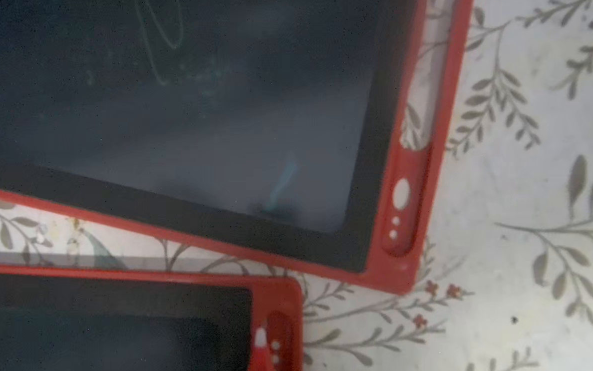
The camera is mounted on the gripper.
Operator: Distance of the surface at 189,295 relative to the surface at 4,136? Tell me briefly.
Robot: The surface at 4,136 and the surface at 189,295 are 3.0 inches apart.
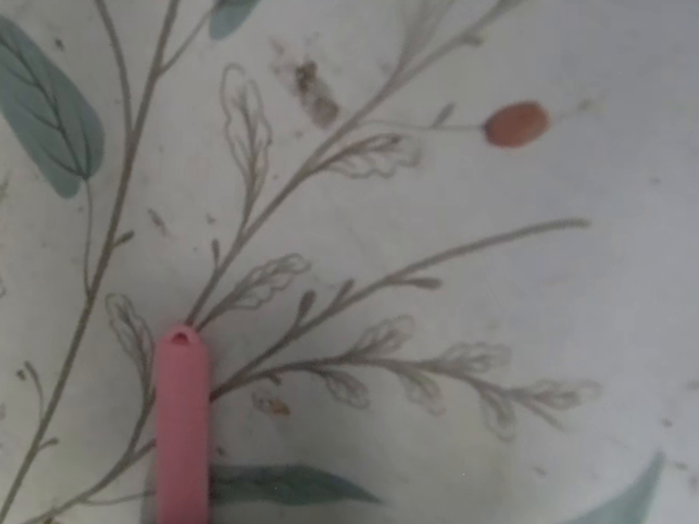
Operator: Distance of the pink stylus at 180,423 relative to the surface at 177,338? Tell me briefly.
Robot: The surface at 177,338 and the pink stylus at 180,423 are 0.5 inches apart.
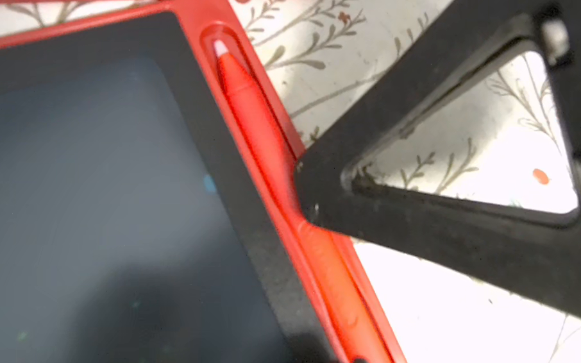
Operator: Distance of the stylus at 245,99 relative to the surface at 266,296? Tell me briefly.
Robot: The surface at 266,296 and the stylus at 245,99 are 1.8 inches apart.
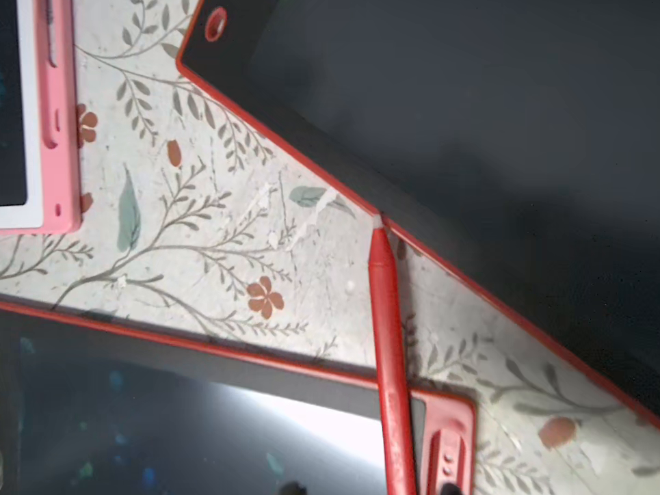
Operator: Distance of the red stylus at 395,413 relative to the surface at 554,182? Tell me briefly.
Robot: The surface at 554,182 and the red stylus at 395,413 are 3.1 inches apart.
